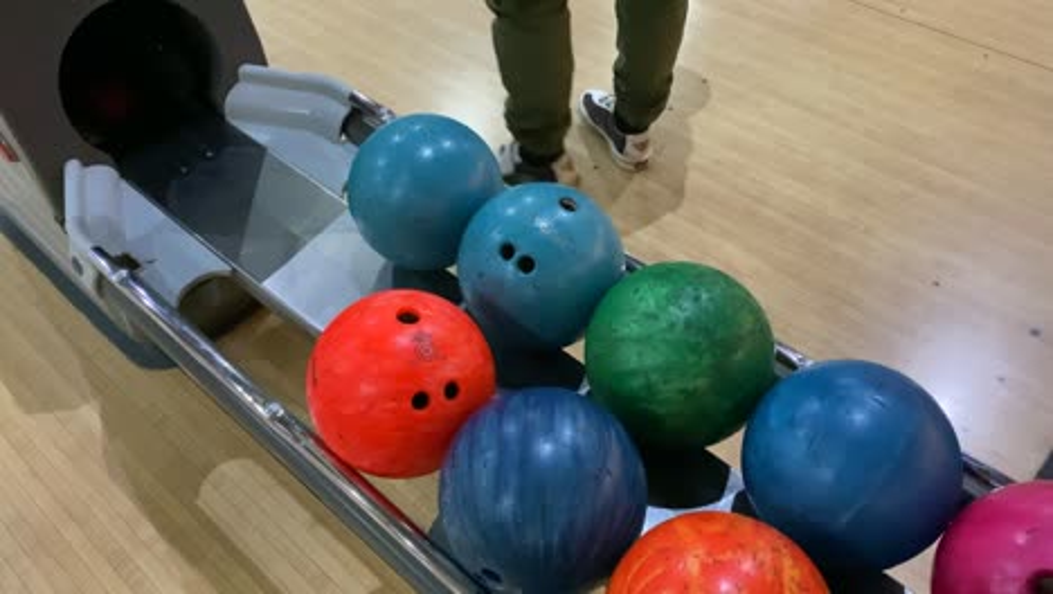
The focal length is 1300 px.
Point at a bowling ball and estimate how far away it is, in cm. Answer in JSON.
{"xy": [853, 464], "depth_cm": 135.0}
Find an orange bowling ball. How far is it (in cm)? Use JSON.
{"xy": [397, 381], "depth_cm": 145.3}
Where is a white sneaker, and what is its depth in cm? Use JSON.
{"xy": [610, 131], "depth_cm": 241.6}
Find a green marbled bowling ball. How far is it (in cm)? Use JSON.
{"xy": [680, 354], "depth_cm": 144.8}
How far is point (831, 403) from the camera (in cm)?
138.5
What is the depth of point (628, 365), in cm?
147.4
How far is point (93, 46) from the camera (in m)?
2.17
